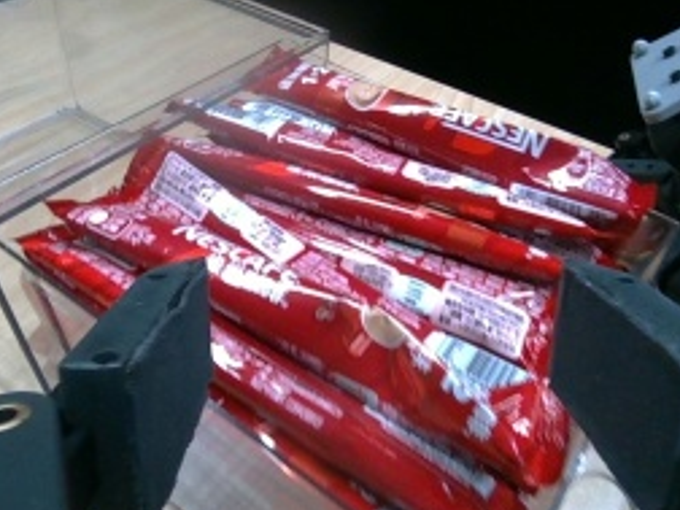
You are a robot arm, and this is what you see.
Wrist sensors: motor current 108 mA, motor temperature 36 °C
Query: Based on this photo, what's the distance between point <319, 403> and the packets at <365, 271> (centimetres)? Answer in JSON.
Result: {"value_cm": 4.6}
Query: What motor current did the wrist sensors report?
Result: The reported motor current was 108 mA.
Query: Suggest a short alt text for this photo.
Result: Red Nescafé sticks between dark gripper fingers
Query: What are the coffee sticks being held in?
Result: They are in a clear, see-through container.
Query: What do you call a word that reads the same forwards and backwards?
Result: A palindrome
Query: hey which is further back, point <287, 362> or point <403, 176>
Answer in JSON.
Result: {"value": "point <403, 176>"}
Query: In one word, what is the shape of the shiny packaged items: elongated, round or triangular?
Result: Elongated
